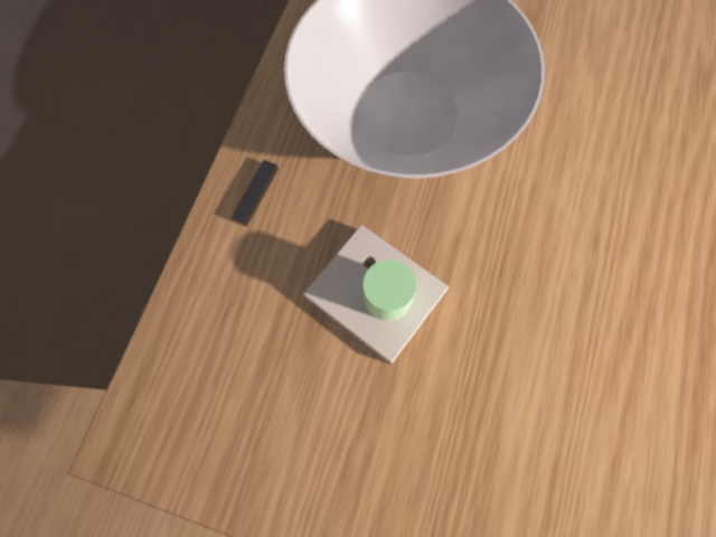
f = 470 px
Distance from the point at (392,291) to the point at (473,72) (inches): 8.9
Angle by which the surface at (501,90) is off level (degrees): 48
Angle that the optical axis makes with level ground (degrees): 72
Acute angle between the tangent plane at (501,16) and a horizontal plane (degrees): 58
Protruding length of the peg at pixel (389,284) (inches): 1.4
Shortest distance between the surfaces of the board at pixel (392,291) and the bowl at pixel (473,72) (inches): 1.8
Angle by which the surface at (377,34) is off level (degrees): 46
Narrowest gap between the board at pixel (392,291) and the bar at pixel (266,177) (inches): 3.2
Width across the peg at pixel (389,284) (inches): 1.5
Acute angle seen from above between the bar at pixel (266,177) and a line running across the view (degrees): 66
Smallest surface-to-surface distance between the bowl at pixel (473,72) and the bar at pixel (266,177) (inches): 2.1
